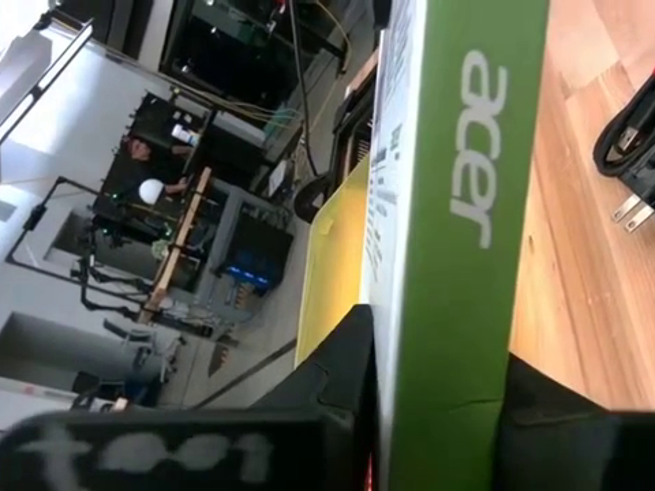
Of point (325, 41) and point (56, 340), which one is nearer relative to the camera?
point (56, 340)

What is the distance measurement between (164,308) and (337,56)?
3.052m

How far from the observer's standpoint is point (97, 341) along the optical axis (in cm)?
403.6

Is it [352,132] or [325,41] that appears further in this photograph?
[325,41]

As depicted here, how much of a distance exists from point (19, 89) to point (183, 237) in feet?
6.328

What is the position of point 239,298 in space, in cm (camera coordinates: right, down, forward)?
(-71.9, 43.5, 372.8)

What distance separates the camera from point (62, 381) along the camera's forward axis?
3.905 meters

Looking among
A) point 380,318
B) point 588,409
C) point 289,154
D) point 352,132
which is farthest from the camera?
point 289,154

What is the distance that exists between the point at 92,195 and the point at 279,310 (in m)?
1.936

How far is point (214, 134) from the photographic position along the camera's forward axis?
453.2cm

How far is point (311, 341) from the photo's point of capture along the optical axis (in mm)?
424

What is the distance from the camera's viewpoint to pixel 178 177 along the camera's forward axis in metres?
3.968

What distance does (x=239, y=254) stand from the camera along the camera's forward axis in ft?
11.480

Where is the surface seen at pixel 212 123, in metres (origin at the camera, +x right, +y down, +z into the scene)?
(-1.112, -1.189, 4.417)

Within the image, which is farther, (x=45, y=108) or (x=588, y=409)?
(x=45, y=108)

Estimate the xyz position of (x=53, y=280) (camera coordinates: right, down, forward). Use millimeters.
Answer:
(-2251, 289, 3825)

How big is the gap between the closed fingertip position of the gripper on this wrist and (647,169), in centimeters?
17.6

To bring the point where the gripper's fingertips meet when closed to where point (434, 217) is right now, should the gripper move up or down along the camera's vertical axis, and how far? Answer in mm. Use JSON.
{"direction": "up", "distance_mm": 24}

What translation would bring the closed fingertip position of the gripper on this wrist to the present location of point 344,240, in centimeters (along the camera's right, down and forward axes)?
(0.2, -2.6, 41.6)

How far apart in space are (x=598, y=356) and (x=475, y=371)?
0.684 feet

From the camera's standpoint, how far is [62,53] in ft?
13.400

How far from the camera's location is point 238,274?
3486mm

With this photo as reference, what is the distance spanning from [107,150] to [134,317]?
154.8cm

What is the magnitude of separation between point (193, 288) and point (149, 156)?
1.266 metres

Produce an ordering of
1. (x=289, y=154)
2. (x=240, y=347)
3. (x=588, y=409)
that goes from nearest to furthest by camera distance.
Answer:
(x=588, y=409), (x=240, y=347), (x=289, y=154)

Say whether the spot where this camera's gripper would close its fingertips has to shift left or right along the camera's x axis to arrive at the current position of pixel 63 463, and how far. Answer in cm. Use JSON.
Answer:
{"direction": "left", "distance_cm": 4.1}

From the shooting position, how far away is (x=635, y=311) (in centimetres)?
21.3
